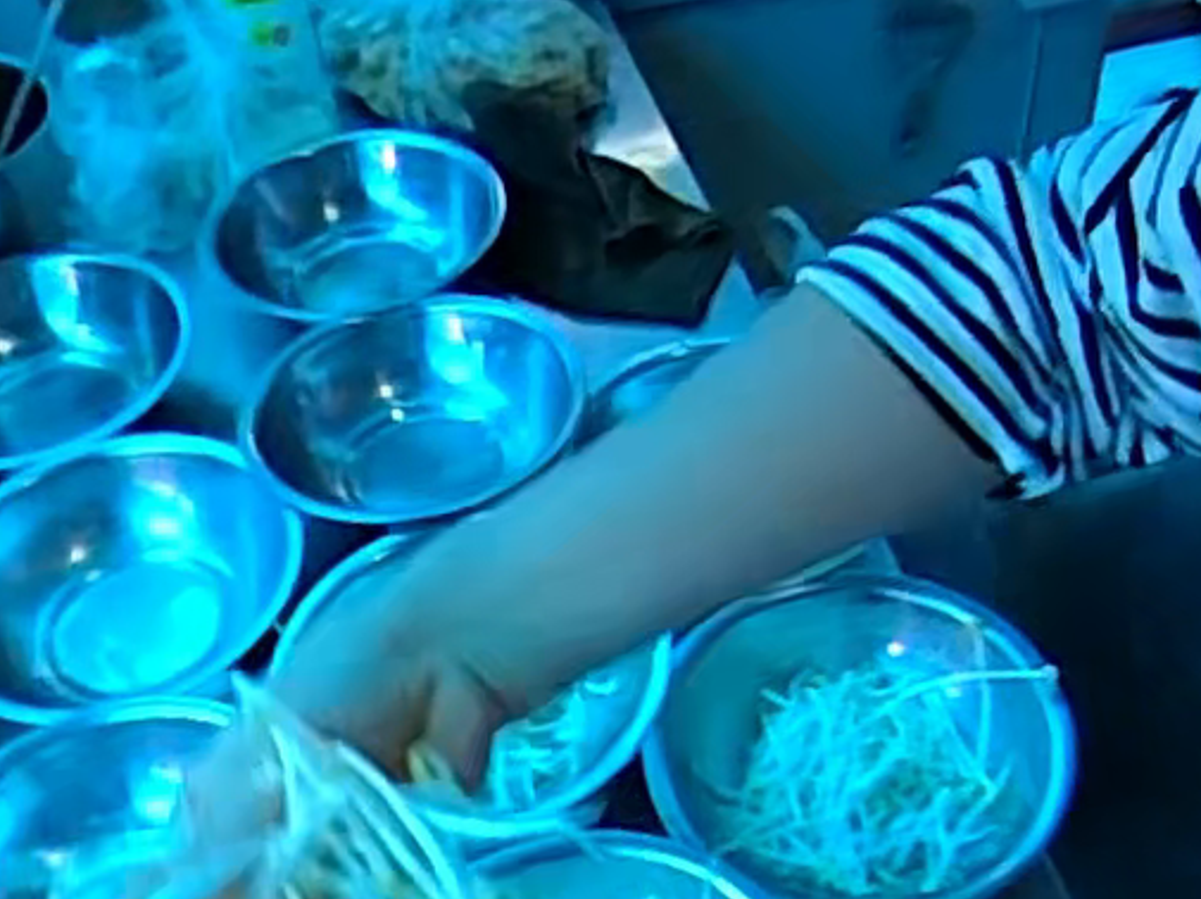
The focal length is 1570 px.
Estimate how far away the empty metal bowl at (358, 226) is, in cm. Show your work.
Edge pixels: (215, 264), (502, 181)
Physical size ≈ 19.4 cm
Size in the image = √((502 - 215)² + (264 - 181)²) = 299 px
Depth = focal length · physical size / size in the image = 1570 · 19.4 / 299 = 101.9 cm
